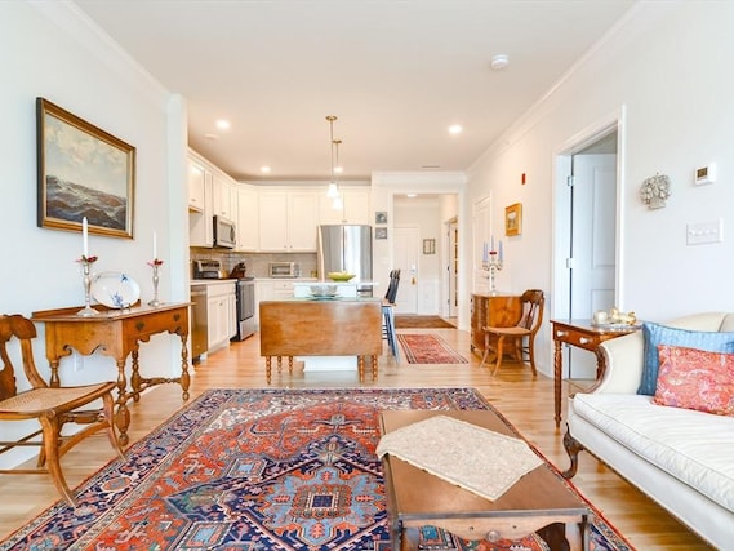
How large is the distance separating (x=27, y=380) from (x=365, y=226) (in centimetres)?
462

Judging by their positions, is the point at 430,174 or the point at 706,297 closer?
the point at 706,297

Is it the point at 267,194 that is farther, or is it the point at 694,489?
the point at 267,194

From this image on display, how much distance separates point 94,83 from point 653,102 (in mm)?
3539

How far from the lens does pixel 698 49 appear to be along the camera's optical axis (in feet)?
6.27

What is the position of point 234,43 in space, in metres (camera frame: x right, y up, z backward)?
(-0.91, 1.60, -2.62)

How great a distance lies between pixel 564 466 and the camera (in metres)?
1.94

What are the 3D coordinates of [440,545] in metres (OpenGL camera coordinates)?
(0.27, -0.98, -1.39)

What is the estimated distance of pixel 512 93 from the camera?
344 centimetres

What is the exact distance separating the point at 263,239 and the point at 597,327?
5311mm

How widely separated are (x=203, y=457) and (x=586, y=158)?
3.66 metres

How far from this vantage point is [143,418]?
2.59 meters

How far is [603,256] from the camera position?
333 centimetres

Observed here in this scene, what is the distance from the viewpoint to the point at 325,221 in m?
6.50

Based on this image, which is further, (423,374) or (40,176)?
(423,374)

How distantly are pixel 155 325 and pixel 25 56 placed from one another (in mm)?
1642

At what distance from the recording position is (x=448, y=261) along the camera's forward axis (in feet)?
26.9

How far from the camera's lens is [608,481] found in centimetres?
181

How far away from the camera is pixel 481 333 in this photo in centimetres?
422

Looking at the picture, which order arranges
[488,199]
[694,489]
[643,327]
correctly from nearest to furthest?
[694,489] → [643,327] → [488,199]

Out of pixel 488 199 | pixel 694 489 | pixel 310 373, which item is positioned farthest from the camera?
pixel 488 199

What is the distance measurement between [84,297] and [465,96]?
11.2 ft

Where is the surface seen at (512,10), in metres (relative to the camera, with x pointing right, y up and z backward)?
(0.88, 1.59, -2.30)
